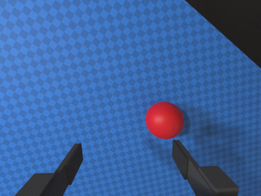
What distance is the ball at (164, 120) from the camera at? Round it. Tell me briefly. -> Roughly 19 centimetres.
What distance is the surface at (256, 21) from the camera at? Round it. Tell me briefly. -> Roughly 51 centimetres.
What distance is the surface at (79, 191) from the camera at? Round it. Tell me briefly. -> Roughly 28 centimetres.
What distance is the surface at (190, 19) from the camera at? Round it. Tell me briefly. -> Roughly 23 centimetres.
What distance is the surface at (28, 173) from the camera at? Round it. Tell me briefly. -> Roughly 26 centimetres.
What distance is the surface at (72, 22) from the camera at? Round it. Tell me briefly. -> Roughly 21 centimetres.
Could you estimate how far the surface at (8, 36) is from the camera? Round it. Tell me briefly. -> About 21 centimetres from the camera.
So is the surface at (102, 70) further from the camera than 10 centimetres, would you say? Reply YES or NO. -> YES
